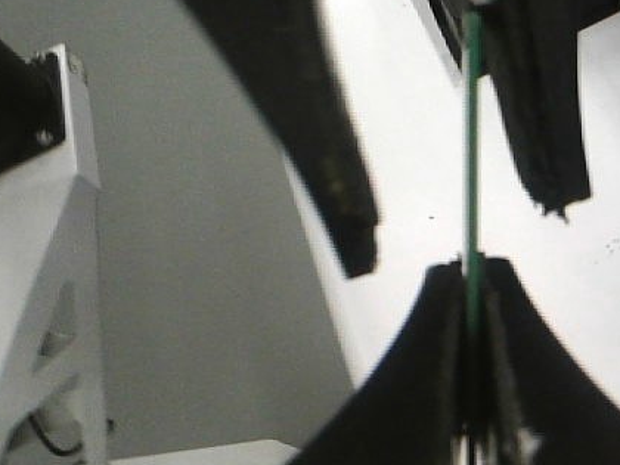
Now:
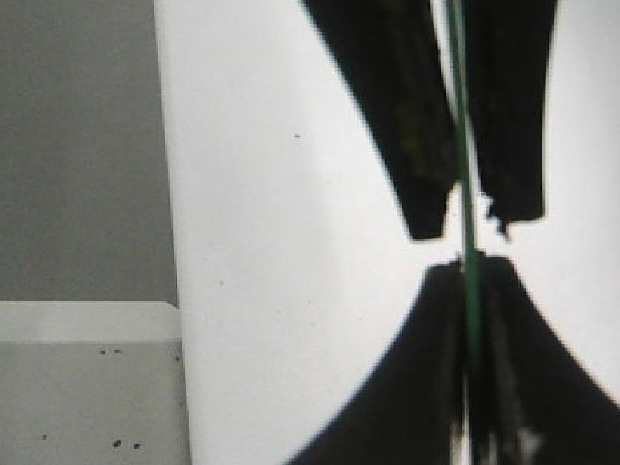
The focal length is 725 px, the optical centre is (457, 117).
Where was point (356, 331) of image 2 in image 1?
hidden
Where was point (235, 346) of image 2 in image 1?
hidden
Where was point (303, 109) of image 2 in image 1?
[430, 191]
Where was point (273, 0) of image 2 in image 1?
[384, 101]
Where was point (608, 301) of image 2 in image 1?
out of view
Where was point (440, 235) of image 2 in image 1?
moved
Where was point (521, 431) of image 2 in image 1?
on the gripper
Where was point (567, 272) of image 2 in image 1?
out of view
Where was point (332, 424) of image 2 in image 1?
on the gripper
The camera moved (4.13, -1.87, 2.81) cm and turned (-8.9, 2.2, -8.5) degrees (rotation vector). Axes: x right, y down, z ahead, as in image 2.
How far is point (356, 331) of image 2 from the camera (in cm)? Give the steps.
In image 1: hidden, so can't triangulate
Depth ≈ 27.8 cm
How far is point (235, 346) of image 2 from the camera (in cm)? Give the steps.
In image 1: hidden, so can't triangulate
Depth ≈ 28.0 cm
